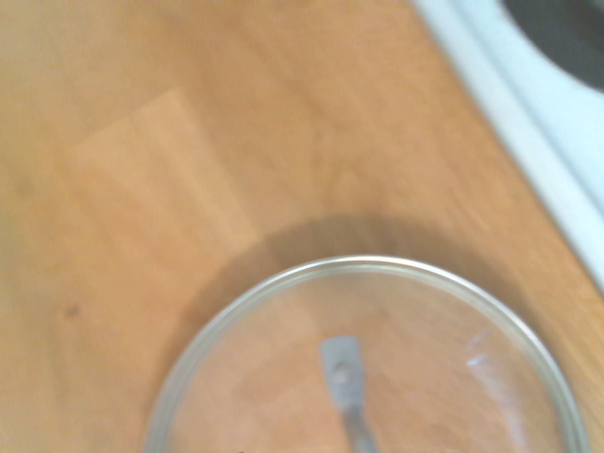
### depth of the point at (x=118, y=404)
21.7 centimeters from the camera.

### Quick one: depth of the lid at (x=360, y=265)?
22.0 centimeters, roughly.

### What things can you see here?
A glass lid, a wooden countertop and part of a white stove.

### Estimate the true distance between the point at (x=30, y=185) and the lid at (x=360, y=265).
Approximately 13.5 centimeters.

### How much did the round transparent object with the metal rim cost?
Can't tell from the photo.

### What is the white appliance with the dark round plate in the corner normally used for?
Cooking or heating food.

